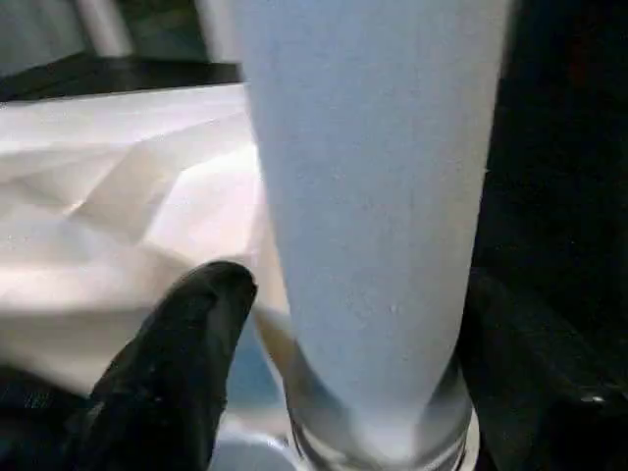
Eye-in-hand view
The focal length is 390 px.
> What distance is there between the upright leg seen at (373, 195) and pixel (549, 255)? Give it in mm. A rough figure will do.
About 185 mm.
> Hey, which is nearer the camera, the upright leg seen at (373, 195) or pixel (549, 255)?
The upright leg seen at (373, 195) is closest.
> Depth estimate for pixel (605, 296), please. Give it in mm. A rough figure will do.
Around 173 mm.
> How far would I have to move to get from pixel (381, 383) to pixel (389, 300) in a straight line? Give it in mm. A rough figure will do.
About 19 mm, straight-line.
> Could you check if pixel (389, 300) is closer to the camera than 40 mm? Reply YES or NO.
NO
